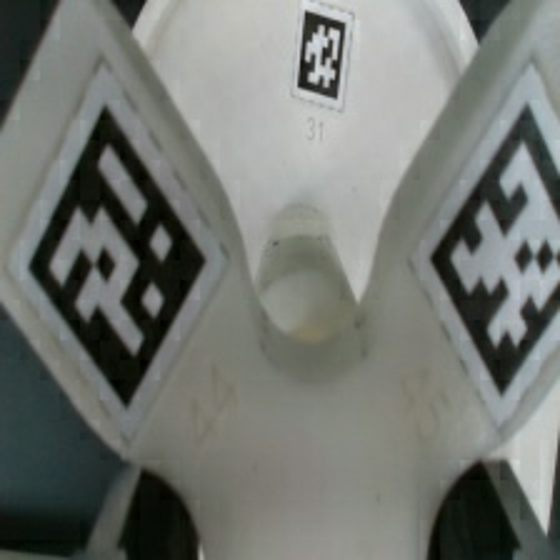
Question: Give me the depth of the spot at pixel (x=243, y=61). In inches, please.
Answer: 7.6 inches.

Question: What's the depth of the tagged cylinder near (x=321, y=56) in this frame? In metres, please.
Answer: 0.192 metres.

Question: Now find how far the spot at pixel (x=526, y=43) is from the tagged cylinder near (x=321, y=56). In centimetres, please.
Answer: 14.2 centimetres.

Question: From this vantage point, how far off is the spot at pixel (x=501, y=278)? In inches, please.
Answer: 2.5 inches.

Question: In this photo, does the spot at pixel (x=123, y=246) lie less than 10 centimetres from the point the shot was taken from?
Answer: Yes.

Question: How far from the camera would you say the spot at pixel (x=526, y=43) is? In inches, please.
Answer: 2.2 inches.

